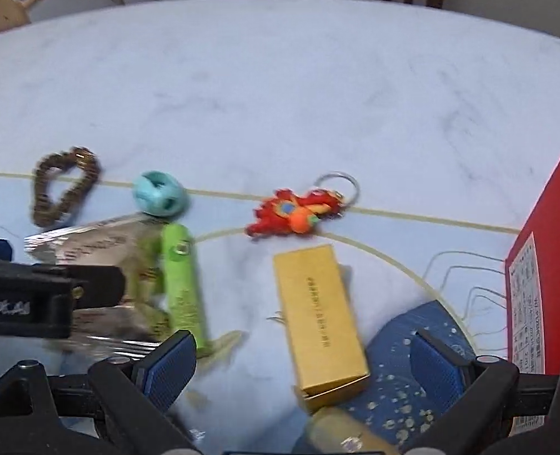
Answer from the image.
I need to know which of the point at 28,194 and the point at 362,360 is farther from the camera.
The point at 28,194
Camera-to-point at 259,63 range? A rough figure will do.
36 centimetres
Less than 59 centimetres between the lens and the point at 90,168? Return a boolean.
True
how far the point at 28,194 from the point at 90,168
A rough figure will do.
7 centimetres
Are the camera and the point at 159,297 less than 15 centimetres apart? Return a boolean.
False
